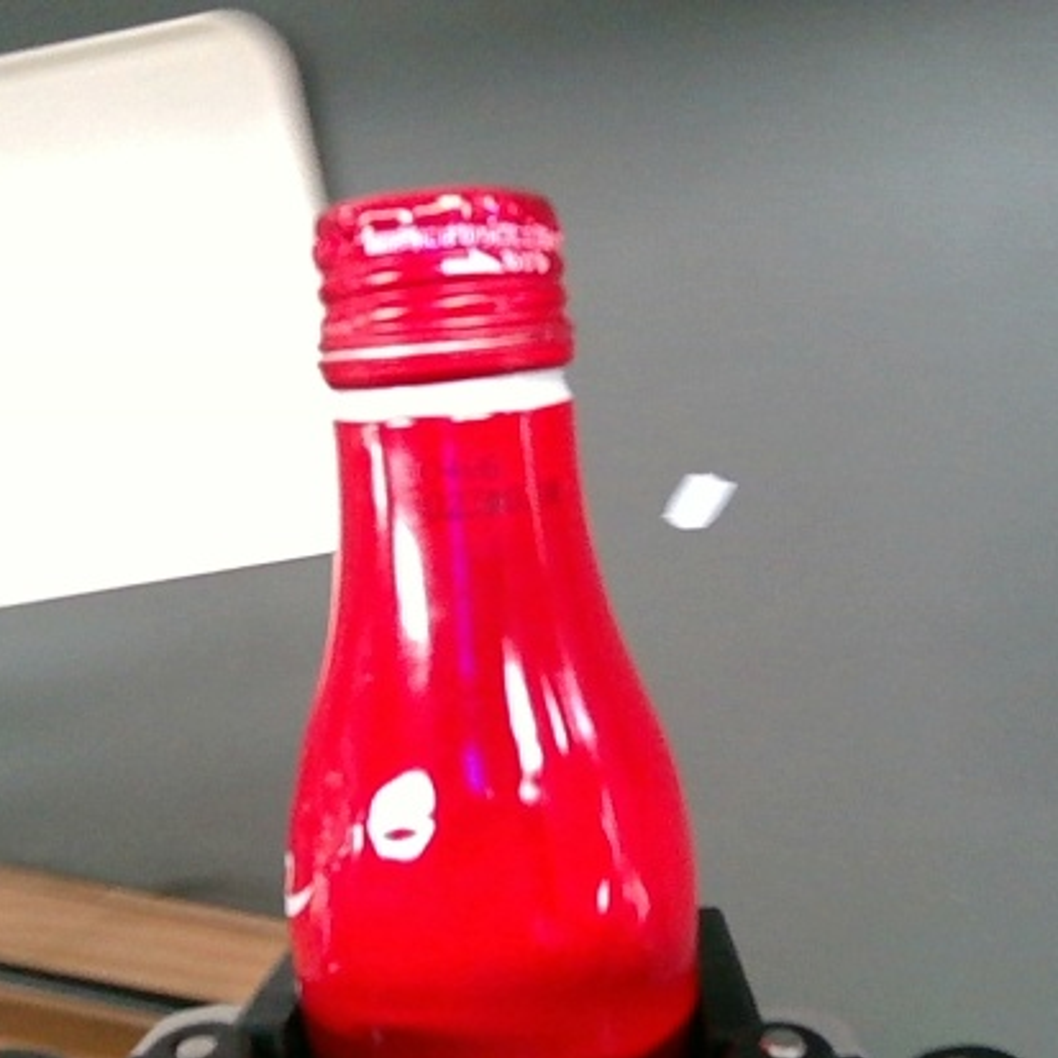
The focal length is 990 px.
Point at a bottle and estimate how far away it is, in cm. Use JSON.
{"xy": [490, 895], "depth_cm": 10.3}
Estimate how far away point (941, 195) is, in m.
0.484
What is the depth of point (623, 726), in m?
0.112
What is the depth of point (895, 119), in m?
0.476
